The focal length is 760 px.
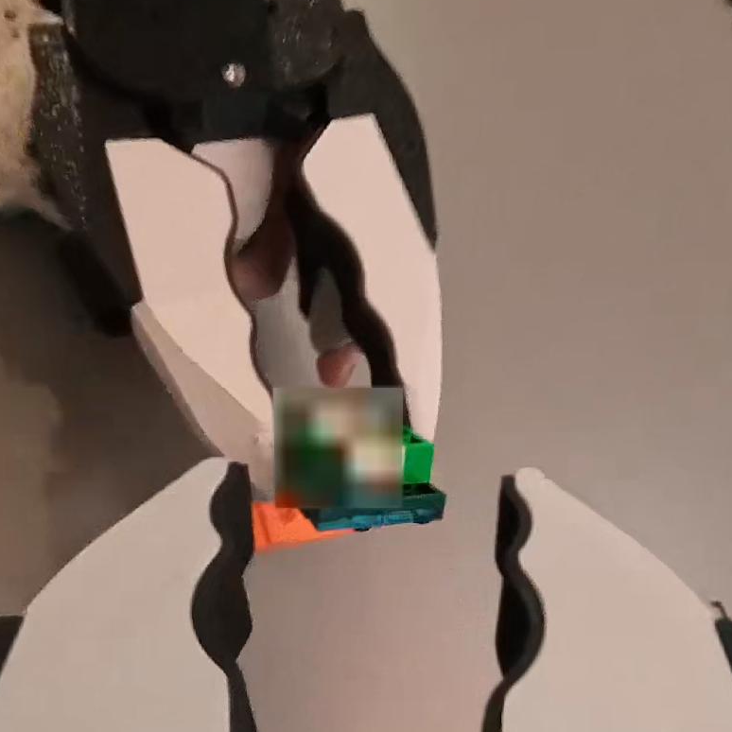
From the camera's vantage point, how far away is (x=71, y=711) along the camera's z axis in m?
0.07

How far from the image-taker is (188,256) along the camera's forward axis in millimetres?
194

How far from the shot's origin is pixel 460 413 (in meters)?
0.31

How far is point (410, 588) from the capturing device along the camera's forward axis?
0.26 metres

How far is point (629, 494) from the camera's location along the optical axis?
310mm

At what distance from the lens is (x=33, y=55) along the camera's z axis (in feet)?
0.67
